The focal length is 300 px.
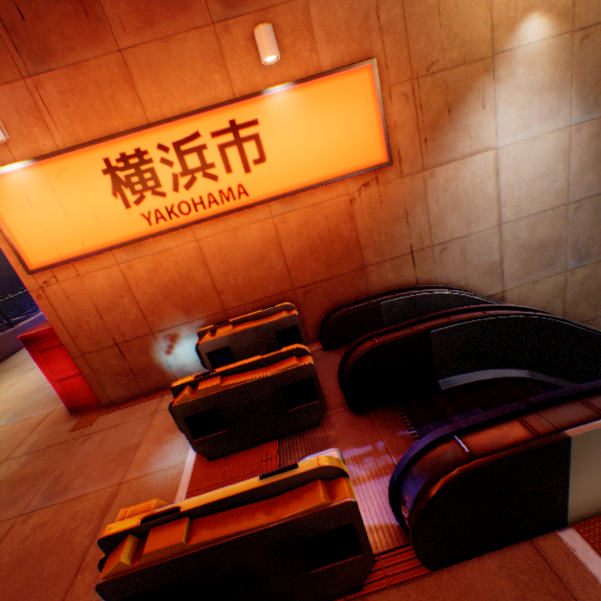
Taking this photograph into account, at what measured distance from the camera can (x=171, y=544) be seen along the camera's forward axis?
2125mm

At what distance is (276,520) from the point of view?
218 cm

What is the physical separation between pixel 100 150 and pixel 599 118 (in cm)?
915

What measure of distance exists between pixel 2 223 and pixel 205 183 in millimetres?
3401

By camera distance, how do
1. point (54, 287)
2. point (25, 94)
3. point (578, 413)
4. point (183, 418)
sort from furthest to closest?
1. point (54, 287)
2. point (25, 94)
3. point (183, 418)
4. point (578, 413)

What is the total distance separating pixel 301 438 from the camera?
421 cm

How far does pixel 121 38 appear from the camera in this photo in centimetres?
457

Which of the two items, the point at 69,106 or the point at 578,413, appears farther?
the point at 69,106

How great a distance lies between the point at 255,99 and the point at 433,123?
3.22 meters

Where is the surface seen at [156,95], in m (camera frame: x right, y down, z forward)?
(-2.33, -3.32, 4.86)

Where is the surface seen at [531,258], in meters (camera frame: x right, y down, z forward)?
(5.09, -0.92, 6.64)

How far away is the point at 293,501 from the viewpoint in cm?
224

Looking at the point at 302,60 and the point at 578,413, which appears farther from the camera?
the point at 302,60

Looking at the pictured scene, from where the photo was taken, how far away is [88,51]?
4574 millimetres

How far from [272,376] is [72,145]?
4.99m

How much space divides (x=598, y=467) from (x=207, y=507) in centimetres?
306

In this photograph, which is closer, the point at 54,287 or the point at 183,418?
the point at 183,418

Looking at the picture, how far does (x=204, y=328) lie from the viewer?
5789 millimetres

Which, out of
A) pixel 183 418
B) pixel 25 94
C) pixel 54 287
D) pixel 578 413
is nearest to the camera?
pixel 578 413

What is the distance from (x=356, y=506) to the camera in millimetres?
2203

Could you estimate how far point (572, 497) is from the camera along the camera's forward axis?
95.8 inches

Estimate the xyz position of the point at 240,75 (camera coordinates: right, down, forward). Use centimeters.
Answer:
(-97, -367, 491)

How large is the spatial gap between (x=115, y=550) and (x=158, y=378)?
14.8 ft
